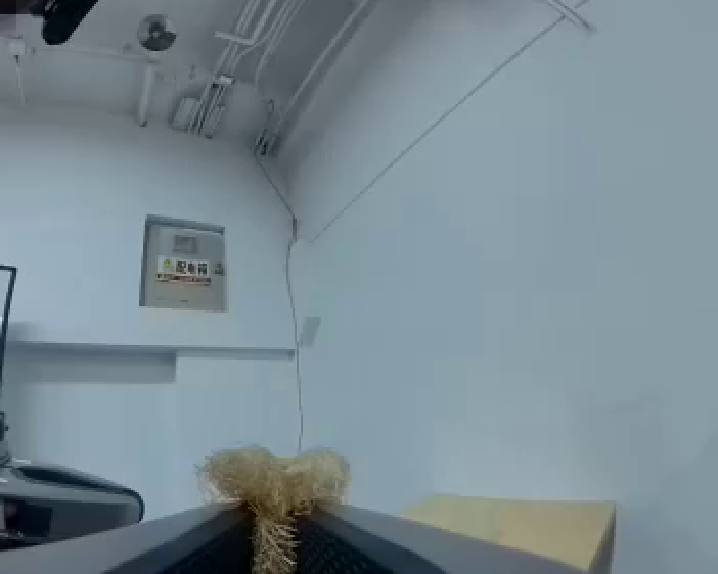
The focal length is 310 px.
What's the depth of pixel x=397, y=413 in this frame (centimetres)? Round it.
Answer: around 123 centimetres
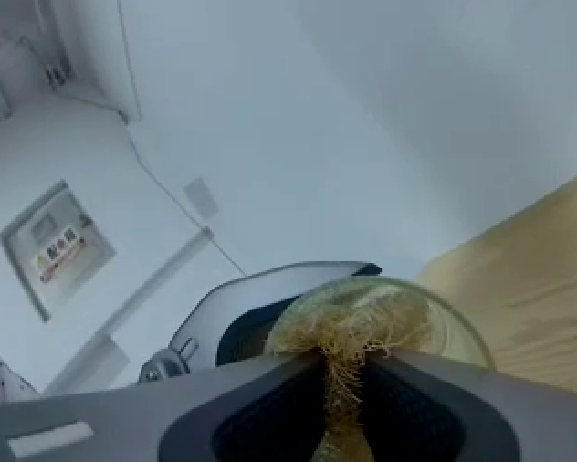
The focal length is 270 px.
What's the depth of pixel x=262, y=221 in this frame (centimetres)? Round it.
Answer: around 113 centimetres
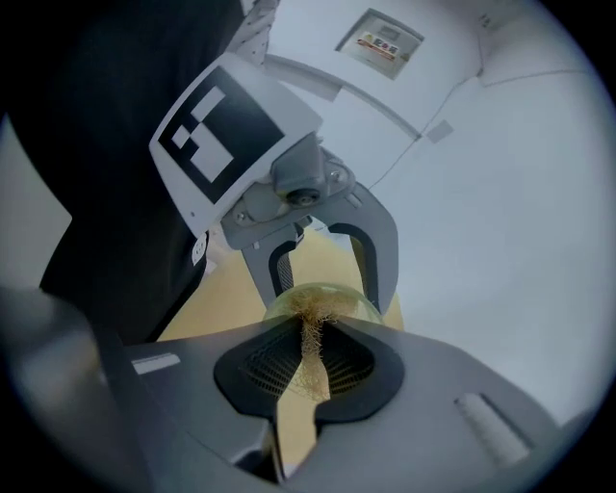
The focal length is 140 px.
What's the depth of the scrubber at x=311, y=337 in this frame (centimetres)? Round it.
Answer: around 8 centimetres
